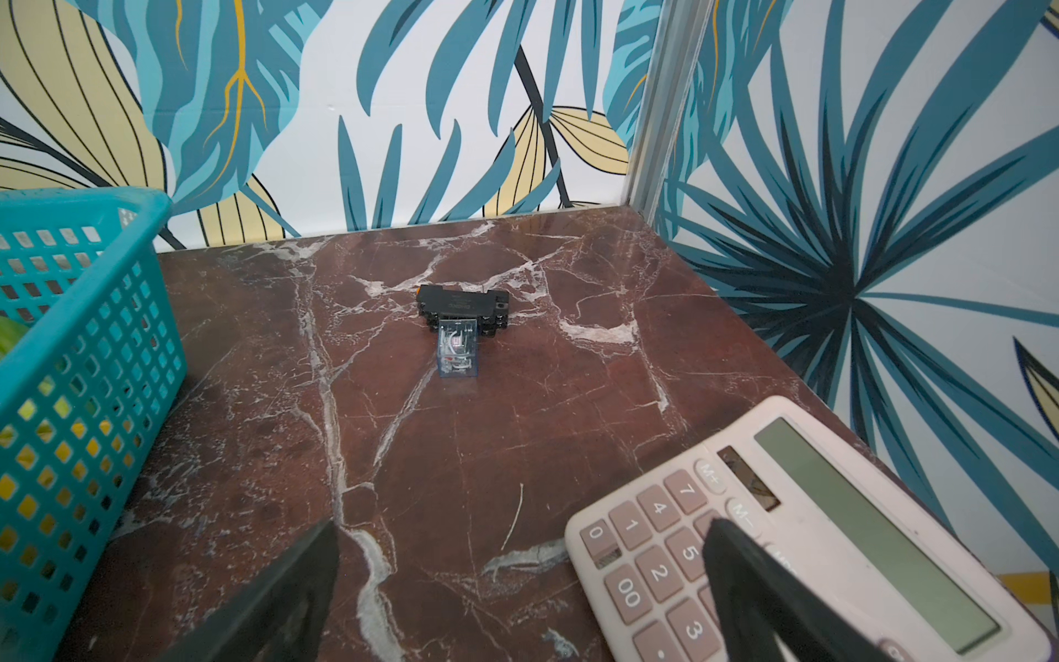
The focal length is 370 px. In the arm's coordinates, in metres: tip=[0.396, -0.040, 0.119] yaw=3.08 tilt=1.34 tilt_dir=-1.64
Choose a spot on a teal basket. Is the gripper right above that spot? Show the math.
Teal basket: at (94, 370)
Going straight down, the gripper lands at: (513, 646)
Error right in the picture ≈ -0.193 m
Error up in the picture ≈ 0.075 m
Picture right, in the arm's axes = (cos(yaw), sin(yaw)) = (cos(3.08), sin(3.08)) = (-0.998, 0.062)
Picture up, in the arm's axes = (-sin(yaw), cos(yaw)) = (-0.062, -0.998)
Move = error right · picture right + error up · picture up = -0.193 · (-0.998, 0.062) + 0.075 · (-0.062, -0.998) = (0.188, -0.087) m
Goal = tip + move = (0.396, -0.040) + (0.188, -0.087) = (0.584, -0.127) m
Distance to move = √(0.188² + (-0.087)²) = 0.207 m
Lined up (within 0.02 m)? 0.207 ≥ 0.02, so no
